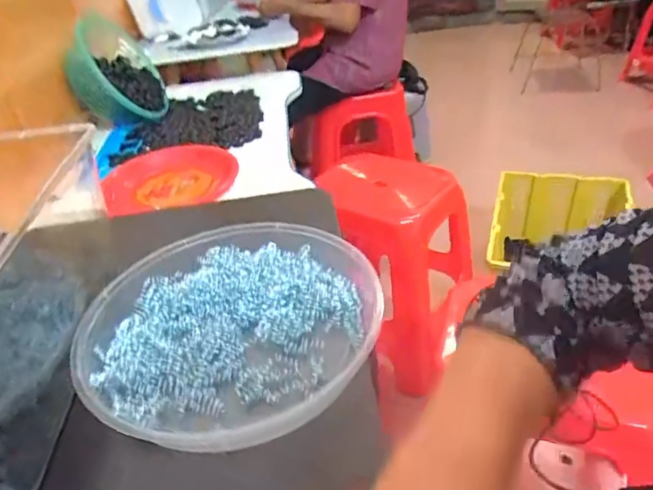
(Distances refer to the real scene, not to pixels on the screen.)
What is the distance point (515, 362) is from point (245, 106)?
3.381 feet

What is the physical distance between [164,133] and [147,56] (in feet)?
1.103

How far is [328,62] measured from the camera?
157.4cm

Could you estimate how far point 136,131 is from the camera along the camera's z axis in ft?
3.798

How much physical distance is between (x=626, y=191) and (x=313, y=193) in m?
1.377

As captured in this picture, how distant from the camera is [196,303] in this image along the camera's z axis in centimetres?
44.0

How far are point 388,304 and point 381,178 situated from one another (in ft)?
0.962

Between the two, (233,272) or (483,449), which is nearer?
(483,449)

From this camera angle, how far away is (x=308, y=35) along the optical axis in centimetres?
185.7

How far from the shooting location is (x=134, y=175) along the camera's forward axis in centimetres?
87.2

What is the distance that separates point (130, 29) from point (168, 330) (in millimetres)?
1503

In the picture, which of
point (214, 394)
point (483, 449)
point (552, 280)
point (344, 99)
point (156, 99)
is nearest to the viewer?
point (483, 449)

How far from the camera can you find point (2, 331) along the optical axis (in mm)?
348

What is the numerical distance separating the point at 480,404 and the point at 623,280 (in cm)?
10.3

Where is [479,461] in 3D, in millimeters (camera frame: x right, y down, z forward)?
(71, 100, 236)

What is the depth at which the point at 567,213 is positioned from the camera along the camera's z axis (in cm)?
159.0

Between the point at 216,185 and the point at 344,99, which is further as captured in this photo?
the point at 344,99

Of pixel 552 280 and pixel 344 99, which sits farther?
pixel 344 99

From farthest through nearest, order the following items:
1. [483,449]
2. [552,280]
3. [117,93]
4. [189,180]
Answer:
[117,93] → [189,180] → [552,280] → [483,449]

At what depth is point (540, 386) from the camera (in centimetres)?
27.5

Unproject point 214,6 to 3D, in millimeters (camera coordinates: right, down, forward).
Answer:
(-433, -925, 1979)

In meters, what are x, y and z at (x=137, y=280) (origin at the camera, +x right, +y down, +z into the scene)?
(-0.173, 0.033, 0.468)

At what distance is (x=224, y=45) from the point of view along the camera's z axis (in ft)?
4.704
